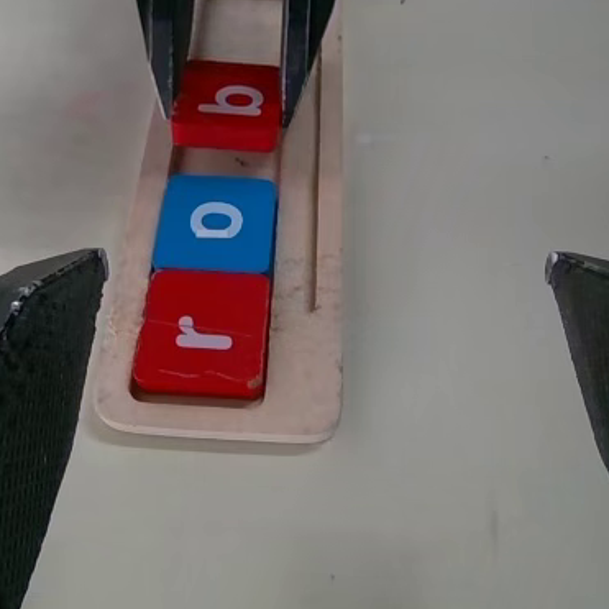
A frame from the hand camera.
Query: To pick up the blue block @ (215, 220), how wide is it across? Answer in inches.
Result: To grasp the blue block @ (215, 220), the gripper must open about 1.2 inches.
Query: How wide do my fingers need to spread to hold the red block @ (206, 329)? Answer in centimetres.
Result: To grasp the red block @ (206, 329), the gripper must open about 3.1 centimetres.
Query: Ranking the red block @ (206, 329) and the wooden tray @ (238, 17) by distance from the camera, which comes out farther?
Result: Between the wooden tray @ (238, 17) and the red block @ (206, 329), the one that lies farther from the camera is the wooden tray.
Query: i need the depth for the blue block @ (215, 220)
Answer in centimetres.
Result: The distance from the camera to the blue block @ (215, 220) is 17.7 centimetres.
